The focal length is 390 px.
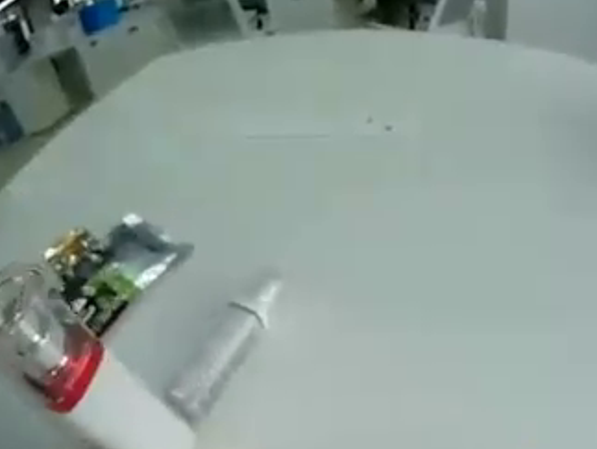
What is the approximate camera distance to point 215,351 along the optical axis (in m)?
0.247

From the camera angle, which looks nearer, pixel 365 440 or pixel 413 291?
pixel 365 440

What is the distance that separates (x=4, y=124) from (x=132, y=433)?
4.472 meters

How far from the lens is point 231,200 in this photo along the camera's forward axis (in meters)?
0.417

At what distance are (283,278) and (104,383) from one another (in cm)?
19.3

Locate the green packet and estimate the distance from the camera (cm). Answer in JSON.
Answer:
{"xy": [126, 259], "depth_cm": 36.8}

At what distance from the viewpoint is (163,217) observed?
417 mm

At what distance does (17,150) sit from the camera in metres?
3.047

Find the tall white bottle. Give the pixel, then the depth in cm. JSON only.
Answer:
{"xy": [84, 383], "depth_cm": 13.2}

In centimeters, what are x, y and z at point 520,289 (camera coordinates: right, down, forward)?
(17.8, 4.5, 27.6)

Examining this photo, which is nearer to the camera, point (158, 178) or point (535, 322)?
point (535, 322)

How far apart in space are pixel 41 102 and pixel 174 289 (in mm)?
3751

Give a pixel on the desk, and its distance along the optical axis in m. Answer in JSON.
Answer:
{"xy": [464, 261], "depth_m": 0.306}

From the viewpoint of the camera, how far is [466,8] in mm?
1512

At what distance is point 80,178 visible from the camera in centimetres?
55.0

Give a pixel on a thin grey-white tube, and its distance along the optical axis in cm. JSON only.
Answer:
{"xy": [219, 350], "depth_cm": 24.8}

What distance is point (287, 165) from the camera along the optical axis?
452 mm

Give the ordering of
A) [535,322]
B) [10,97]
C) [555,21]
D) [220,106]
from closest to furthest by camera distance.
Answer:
[535,322]
[220,106]
[555,21]
[10,97]

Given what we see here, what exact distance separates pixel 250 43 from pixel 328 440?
3.291ft

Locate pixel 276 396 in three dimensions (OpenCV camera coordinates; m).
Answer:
(-0.015, 0.113, 0.241)

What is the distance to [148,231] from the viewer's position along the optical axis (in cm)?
39.7
